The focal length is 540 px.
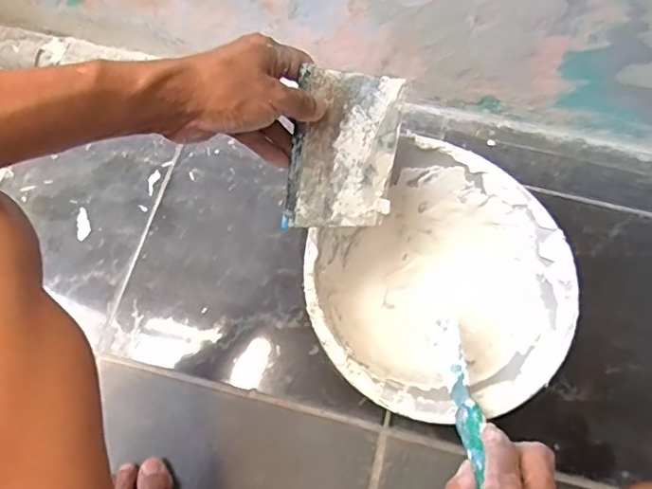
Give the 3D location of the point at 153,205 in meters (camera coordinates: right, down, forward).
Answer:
(-0.196, -0.045, 0.614)

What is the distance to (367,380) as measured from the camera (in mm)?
427

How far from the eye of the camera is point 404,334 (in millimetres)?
555

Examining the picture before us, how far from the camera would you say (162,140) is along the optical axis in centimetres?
64.4

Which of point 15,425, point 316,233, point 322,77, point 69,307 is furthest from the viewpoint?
point 69,307

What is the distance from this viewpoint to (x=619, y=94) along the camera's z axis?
22.74 inches

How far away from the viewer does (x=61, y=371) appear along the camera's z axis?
262 millimetres

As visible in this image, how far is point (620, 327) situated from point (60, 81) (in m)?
0.566

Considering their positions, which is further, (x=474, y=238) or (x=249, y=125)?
(x=474, y=238)

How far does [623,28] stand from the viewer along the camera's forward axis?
0.502 meters

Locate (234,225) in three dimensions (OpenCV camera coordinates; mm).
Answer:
(-102, -22, 604)

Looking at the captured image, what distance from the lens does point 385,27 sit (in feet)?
1.857

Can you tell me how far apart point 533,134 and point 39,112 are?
563 millimetres

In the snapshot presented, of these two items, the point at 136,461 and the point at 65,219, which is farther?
the point at 65,219

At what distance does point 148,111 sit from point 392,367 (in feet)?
1.120

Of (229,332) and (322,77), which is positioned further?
(229,332)

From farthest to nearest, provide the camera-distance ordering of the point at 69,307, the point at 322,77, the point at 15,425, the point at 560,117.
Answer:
1. the point at 560,117
2. the point at 69,307
3. the point at 322,77
4. the point at 15,425

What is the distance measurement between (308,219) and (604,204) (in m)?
0.391

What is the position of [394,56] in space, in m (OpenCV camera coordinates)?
(0.076, -0.208, 0.599)

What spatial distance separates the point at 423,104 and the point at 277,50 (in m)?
0.344

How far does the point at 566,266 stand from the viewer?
464 millimetres

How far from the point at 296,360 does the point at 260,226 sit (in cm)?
15.2

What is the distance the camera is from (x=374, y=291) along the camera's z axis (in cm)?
56.8
